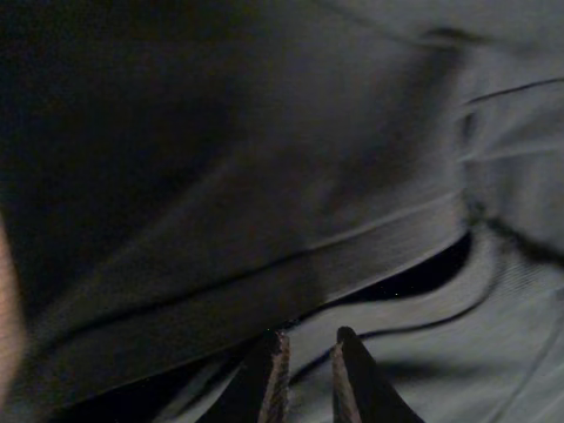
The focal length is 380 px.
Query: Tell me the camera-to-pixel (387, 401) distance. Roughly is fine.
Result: 6 cm
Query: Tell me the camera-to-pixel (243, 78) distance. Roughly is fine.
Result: 14 cm
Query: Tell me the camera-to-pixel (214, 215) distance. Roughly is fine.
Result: 15 cm
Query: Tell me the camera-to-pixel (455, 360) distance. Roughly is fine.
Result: 18 cm
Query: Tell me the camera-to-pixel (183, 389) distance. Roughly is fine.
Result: 15 cm
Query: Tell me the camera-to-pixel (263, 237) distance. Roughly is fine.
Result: 15 cm
